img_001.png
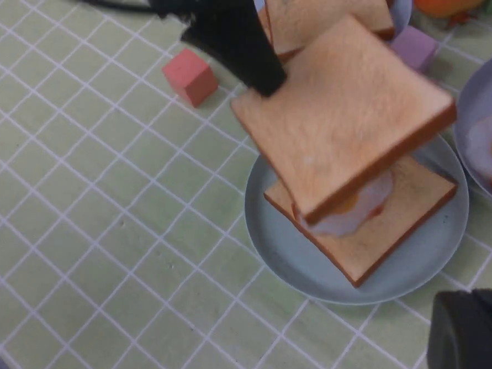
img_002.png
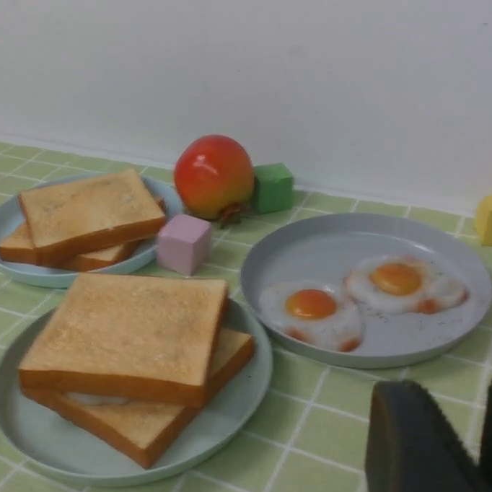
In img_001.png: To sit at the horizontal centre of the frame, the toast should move left.
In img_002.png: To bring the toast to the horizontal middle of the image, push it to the right.
